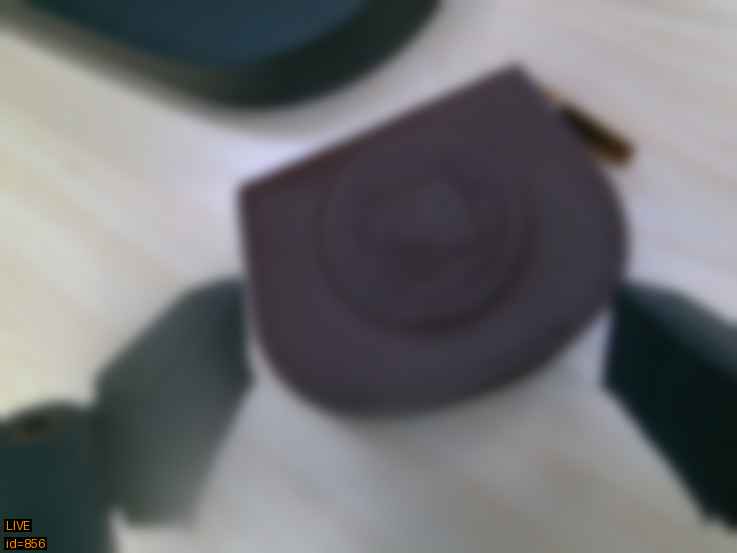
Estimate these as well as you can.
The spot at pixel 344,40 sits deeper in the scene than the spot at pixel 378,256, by 25 mm.
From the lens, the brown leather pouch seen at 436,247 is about 138 mm away.
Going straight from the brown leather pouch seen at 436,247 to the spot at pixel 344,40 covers 81 mm.
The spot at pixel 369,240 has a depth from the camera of 143 mm.
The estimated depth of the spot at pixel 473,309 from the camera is 132 mm.
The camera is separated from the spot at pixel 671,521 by 133 mm.
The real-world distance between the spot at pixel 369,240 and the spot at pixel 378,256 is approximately 6 mm.
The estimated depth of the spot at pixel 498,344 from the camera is 129 mm.
